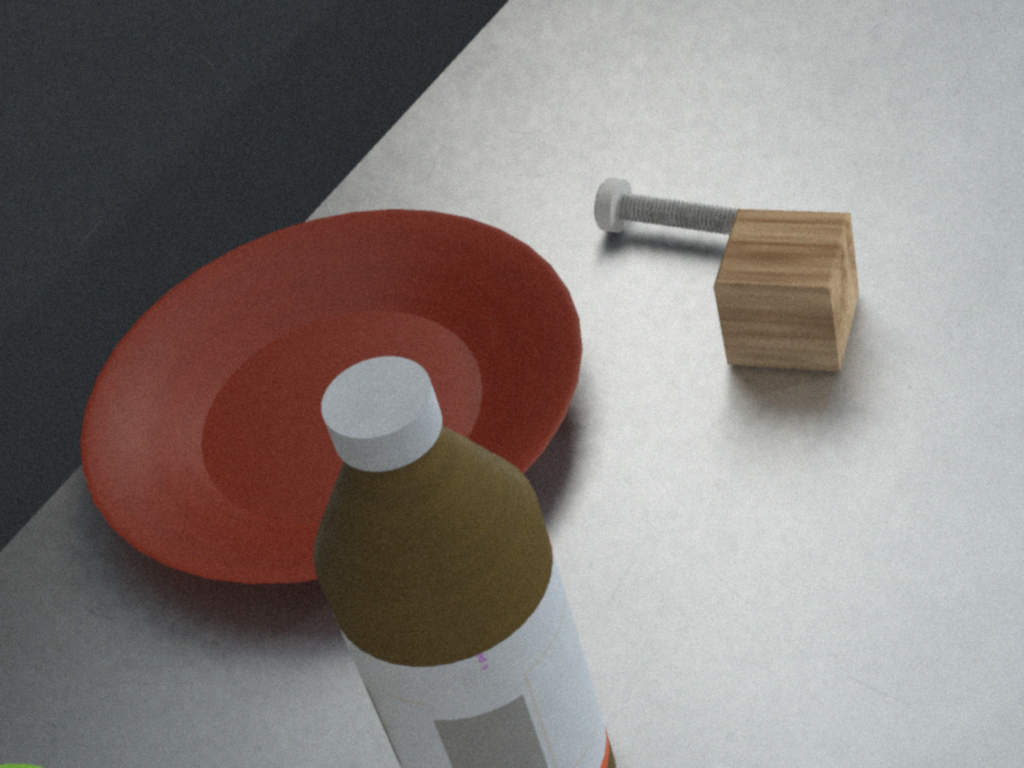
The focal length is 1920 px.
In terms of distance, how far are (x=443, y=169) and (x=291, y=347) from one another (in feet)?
0.409

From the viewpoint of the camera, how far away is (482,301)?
793 millimetres

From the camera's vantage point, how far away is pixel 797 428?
2.370 feet

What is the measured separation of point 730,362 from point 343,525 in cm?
26.3

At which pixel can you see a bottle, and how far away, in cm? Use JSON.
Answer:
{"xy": [449, 587], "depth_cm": 52.2}

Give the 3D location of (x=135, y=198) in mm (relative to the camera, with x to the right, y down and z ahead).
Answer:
(-204, -100, 1039)

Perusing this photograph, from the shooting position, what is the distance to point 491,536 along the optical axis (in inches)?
20.70

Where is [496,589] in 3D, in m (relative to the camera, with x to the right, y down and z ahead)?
(-0.004, 0.056, 0.527)

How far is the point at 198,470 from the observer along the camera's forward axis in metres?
0.765

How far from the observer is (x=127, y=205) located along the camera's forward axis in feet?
3.396

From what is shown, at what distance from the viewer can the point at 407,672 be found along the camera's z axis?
542 mm

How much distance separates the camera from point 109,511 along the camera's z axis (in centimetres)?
73.4

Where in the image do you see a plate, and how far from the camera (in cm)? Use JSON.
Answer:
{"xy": [262, 359], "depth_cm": 80.6}

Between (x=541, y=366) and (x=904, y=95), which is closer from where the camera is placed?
(x=541, y=366)

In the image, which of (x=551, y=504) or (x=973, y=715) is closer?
(x=973, y=715)

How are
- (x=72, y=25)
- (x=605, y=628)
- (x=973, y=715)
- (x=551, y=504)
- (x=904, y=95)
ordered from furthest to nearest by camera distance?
(x=72, y=25), (x=904, y=95), (x=551, y=504), (x=605, y=628), (x=973, y=715)

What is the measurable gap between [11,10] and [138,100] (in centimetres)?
10.4

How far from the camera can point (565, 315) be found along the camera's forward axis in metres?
0.760

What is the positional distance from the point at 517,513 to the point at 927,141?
36.5cm
